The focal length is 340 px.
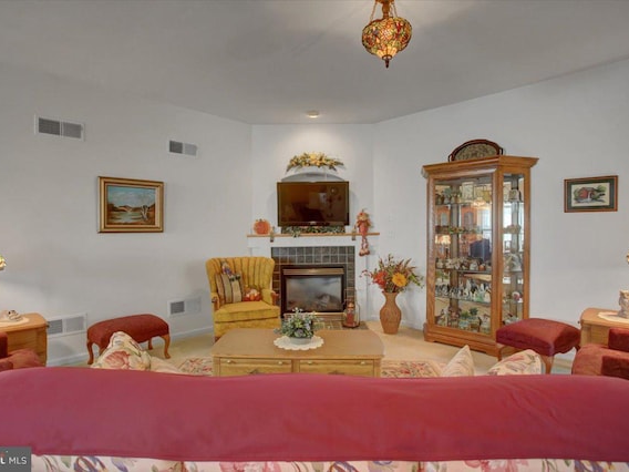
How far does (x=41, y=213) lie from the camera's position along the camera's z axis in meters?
3.46

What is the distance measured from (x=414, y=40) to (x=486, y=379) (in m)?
2.75

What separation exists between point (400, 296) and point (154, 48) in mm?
4171

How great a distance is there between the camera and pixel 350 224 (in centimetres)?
525

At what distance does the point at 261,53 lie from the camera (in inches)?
119

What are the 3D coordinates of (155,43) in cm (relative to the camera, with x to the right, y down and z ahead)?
(-132, -159, 282)

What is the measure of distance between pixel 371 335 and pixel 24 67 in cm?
419

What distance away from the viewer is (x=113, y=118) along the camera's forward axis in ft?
12.8

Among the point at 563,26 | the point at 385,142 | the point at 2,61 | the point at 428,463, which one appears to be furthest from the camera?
the point at 385,142

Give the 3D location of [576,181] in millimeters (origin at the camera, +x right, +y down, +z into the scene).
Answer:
(2705, -567, 3591)

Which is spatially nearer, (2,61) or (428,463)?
(428,463)

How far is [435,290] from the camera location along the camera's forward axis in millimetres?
4374

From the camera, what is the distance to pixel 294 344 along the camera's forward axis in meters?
2.80

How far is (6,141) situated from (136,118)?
128 centimetres

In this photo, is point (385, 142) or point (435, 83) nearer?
point (435, 83)

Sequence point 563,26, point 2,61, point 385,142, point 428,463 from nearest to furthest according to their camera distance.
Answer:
point 428,463 → point 563,26 → point 2,61 → point 385,142

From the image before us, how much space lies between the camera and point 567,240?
3.68m

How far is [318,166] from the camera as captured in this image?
5.12 m

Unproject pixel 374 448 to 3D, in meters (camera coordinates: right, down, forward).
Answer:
(0.14, 0.49, 0.79)

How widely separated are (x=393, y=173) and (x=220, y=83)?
268 cm

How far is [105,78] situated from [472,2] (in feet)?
11.3

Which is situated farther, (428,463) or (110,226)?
(110,226)

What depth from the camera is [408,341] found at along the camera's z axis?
14.2ft
